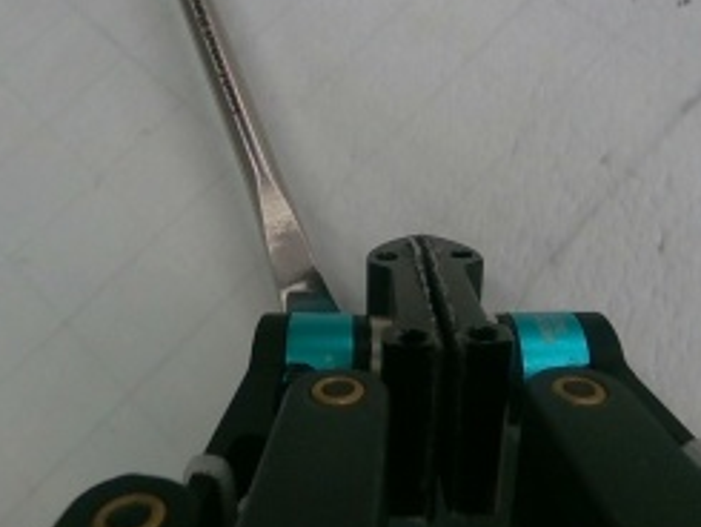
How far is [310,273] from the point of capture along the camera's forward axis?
117 mm

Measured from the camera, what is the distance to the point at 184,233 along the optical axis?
123 mm

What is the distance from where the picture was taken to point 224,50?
0.135 metres

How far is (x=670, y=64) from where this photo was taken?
12.5 centimetres

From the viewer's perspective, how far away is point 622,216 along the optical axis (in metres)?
0.116

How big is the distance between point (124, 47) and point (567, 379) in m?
0.118

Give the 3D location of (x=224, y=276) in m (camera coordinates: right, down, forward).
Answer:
(-0.024, 0.002, 0.119)

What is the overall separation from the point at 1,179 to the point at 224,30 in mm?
57

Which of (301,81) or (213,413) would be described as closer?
(213,413)

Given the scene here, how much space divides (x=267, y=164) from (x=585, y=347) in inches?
2.88

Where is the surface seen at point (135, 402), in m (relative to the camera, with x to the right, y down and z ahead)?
(-0.039, 0.025, 0.113)

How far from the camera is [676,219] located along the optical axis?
11.5 cm

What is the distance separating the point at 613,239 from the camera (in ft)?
0.377

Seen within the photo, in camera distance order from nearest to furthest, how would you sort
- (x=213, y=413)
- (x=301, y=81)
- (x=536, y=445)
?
(x=536, y=445) < (x=213, y=413) < (x=301, y=81)

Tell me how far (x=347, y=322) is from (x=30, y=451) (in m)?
0.069

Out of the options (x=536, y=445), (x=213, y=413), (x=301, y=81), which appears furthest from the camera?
(x=301, y=81)

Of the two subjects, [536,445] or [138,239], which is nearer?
[536,445]

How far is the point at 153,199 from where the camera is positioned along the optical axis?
126 millimetres

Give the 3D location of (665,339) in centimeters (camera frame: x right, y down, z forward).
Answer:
(5.5, 1.3, 10.9)

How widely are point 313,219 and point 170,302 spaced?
3.2 cm

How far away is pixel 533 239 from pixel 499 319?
0.037 meters

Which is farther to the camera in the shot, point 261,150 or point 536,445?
point 261,150

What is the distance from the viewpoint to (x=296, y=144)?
0.417ft
